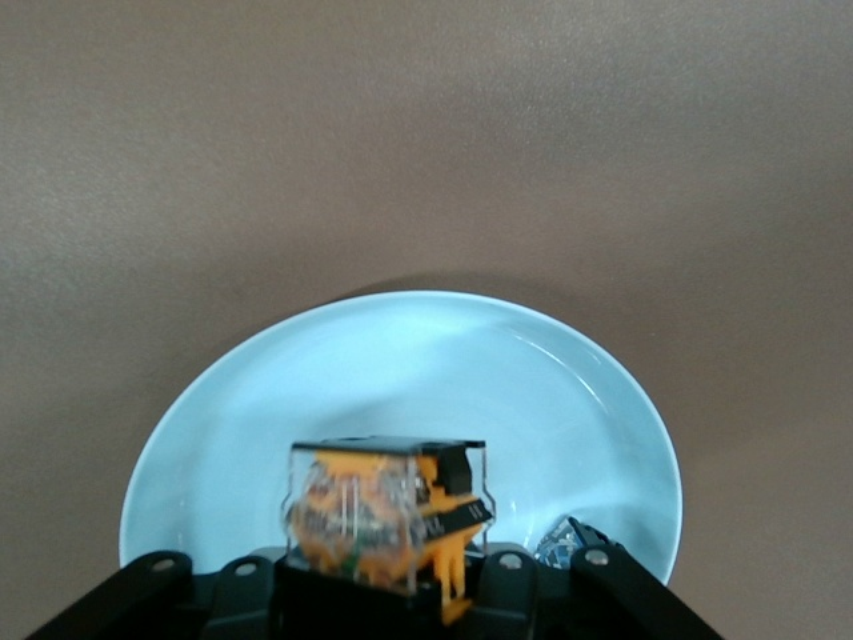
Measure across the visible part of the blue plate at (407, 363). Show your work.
Physical span: about 15.7 cm
Edge pixels: (155, 428), (668, 439)
Span in pixels = sqrt((668 - 155)^2 + (439 - 428)^2) = 513 px
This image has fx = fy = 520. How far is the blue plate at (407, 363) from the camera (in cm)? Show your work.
Distance from the camera = focal length * physical span / span in pixels = 520 * 15.7 / 513 = 15.9 cm
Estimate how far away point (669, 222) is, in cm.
16.7
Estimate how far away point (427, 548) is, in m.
0.097
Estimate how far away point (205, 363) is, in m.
0.164
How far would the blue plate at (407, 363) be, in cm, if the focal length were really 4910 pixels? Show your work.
Distance from the camera = focal length * physical span / span in pixels = 4910 * 15.7 / 513 = 150.3 cm
